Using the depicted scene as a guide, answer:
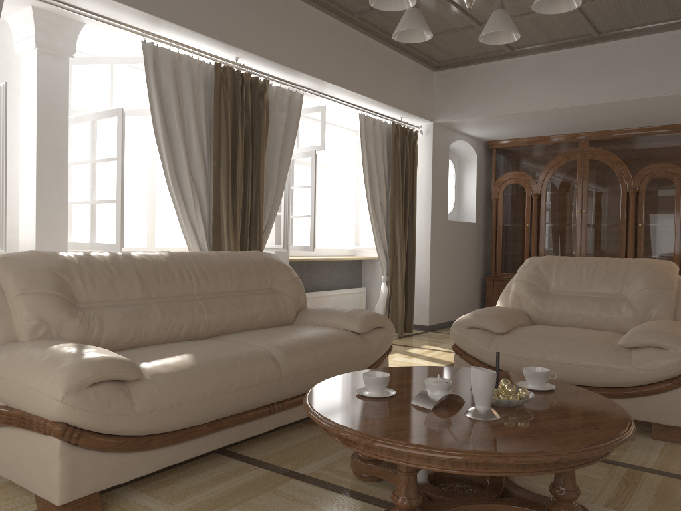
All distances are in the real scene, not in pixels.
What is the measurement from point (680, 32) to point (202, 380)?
5.04 m

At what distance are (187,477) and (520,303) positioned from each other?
243cm

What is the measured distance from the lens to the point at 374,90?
5514mm

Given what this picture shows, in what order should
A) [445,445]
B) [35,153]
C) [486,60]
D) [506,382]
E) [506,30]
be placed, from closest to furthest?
1. [445,445]
2. [506,382]
3. [506,30]
4. [35,153]
5. [486,60]

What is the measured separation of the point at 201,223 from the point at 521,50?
368cm

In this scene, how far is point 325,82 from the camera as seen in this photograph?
4935 millimetres

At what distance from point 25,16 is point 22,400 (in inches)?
99.5

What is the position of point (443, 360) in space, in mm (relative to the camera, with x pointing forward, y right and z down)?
(4905, 855, 871)

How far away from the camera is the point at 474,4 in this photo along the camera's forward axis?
4765mm

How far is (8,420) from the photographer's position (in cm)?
207

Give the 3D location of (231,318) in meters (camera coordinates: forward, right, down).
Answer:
(3.18, -0.59, 0.34)

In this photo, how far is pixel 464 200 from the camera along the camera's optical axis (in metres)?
7.57

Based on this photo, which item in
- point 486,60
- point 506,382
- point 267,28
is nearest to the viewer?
point 506,382

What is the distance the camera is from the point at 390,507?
84.6 inches

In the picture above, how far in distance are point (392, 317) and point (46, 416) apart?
4.39 m

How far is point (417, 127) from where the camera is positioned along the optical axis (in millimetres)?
6414

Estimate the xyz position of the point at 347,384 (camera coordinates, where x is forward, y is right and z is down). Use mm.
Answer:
(2360, 28, 518)

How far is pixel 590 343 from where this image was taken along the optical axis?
3165mm

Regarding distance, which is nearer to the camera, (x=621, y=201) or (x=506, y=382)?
(x=506, y=382)

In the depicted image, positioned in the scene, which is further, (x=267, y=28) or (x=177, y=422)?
(x=267, y=28)

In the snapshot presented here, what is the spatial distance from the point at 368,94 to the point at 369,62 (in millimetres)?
298

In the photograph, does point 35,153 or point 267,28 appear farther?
point 267,28

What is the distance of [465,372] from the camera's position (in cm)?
262
